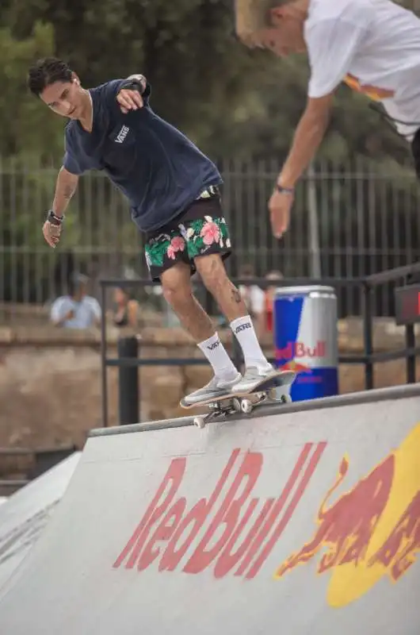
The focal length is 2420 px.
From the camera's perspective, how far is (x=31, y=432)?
79.9ft

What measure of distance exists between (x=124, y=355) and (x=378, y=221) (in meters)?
10.6

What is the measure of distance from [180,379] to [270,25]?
13.1 metres

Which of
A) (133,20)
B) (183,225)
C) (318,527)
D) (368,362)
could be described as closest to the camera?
(318,527)

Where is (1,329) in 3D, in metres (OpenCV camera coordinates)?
(-2.15, 0.12, 24.98)

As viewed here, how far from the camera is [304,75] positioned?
56000 mm

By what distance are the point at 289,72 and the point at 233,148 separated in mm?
2512

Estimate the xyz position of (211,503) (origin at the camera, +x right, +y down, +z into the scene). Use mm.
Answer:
(4, 670, 8734)

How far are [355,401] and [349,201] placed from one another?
63.9 ft

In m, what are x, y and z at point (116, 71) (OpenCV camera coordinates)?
(-1.34, -3.51, 34.66)

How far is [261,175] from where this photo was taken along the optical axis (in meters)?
25.9

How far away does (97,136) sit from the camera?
33.1ft

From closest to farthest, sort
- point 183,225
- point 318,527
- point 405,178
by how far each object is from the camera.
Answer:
1. point 318,527
2. point 183,225
3. point 405,178

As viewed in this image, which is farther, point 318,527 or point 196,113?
point 196,113

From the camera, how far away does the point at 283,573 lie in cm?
754

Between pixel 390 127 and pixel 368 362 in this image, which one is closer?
pixel 390 127

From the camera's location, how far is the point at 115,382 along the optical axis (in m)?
23.8

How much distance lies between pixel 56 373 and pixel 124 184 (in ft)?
47.3

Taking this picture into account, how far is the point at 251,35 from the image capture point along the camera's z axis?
11.9 metres

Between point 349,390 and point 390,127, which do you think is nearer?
point 390,127

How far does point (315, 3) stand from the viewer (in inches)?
388

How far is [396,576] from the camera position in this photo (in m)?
6.64

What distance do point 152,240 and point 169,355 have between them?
1435 centimetres
